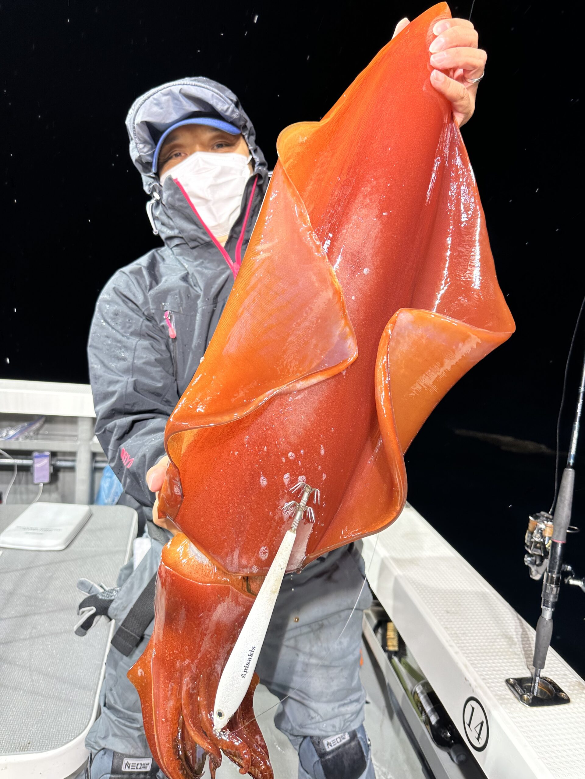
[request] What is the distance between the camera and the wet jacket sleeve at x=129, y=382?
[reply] around 80.0cm
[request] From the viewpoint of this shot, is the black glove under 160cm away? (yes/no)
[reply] yes
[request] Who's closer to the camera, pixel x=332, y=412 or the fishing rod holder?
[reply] pixel x=332, y=412
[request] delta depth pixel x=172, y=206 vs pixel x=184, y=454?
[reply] around 44.5cm
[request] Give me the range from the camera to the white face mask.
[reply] around 95.0cm
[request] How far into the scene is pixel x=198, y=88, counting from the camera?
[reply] around 91.8cm
